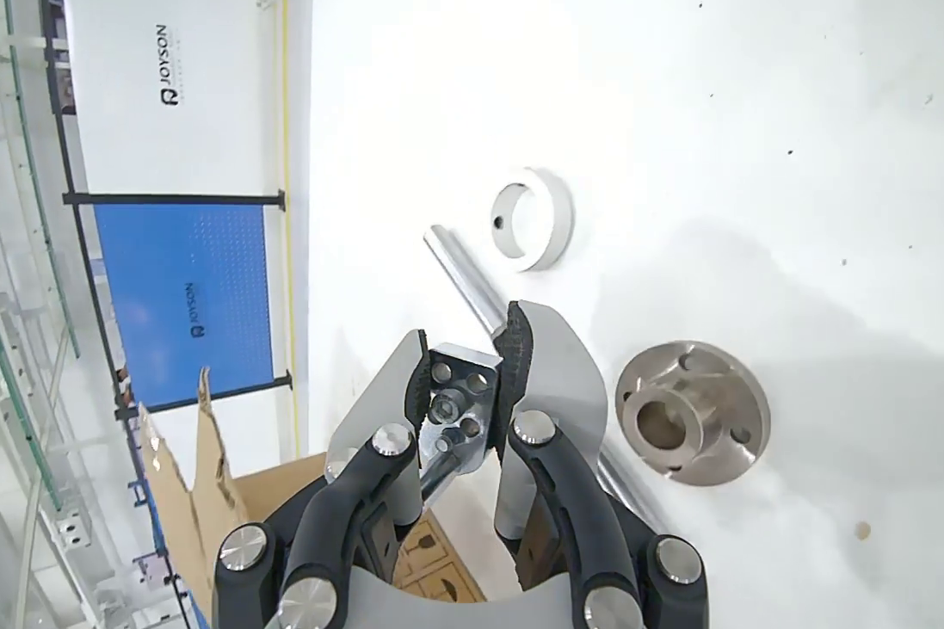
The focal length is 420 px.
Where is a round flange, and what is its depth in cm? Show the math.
Pixel: (692, 409)
Edges: (636, 355), (748, 467)
Size in pixels = √((748 − 636)² + (467 − 355)²) = 158 px
True size ≈ 5.6 cm
Depth = focal length × true size / size in pixels = 420 × 5.6 / 158 = 14.9 cm
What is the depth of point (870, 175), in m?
0.106
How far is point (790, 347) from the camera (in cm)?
12.9
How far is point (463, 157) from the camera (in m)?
0.247
